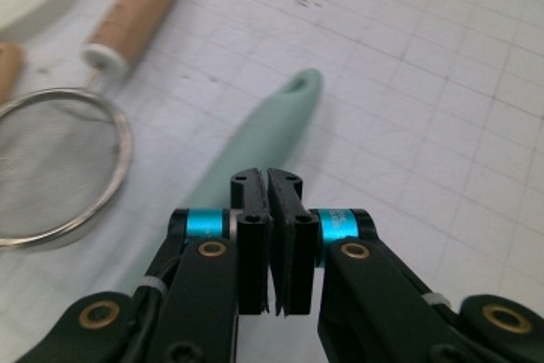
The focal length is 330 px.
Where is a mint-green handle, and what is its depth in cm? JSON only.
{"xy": [260, 145], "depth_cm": 13.0}
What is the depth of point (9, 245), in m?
0.109
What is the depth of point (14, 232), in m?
0.140
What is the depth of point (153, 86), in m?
0.166
